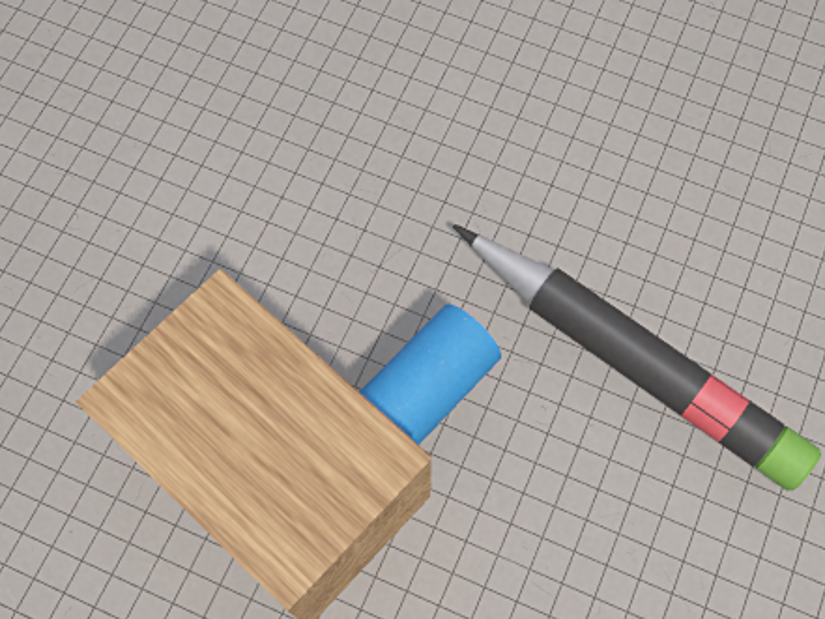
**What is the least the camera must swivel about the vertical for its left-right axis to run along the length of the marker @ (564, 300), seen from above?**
38°

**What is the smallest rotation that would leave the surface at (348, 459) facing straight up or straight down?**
0°

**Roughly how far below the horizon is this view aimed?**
67°

